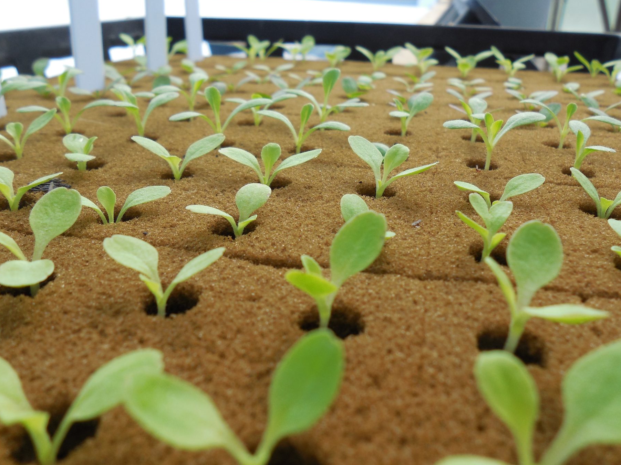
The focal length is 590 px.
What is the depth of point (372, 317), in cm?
10.6
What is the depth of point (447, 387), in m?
0.091
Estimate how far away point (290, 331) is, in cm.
10.3
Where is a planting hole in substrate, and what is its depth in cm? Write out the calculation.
Position in the image: (522, 351)
Endpoints: (477, 335), (543, 353)
Size in pixels = sqrt((543 - 477)**2 + (353 - 335)**2) = 68 px
Real size ~ 1.2 cm
Distance = focal length * real size / size in pixels = 590 * 1.2 / 68 = 10.4 cm
